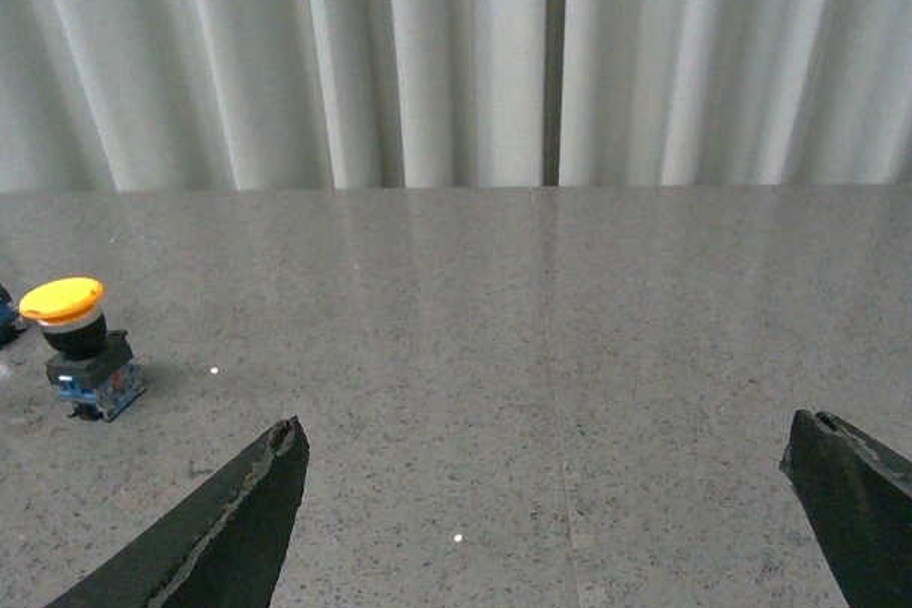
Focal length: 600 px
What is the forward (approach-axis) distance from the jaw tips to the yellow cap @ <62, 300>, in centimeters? 19.5
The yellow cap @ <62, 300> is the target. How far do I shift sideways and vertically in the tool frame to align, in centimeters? 23.0 left, then 8.8 down
